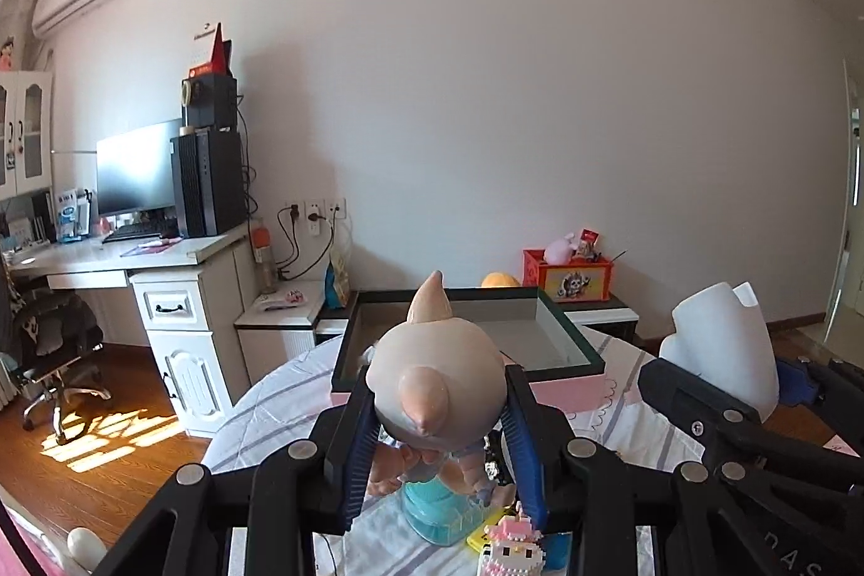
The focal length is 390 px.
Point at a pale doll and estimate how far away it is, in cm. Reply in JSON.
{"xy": [437, 371], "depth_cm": 9.0}
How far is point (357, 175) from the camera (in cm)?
146.5
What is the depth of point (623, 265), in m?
1.653
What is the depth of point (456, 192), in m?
1.512
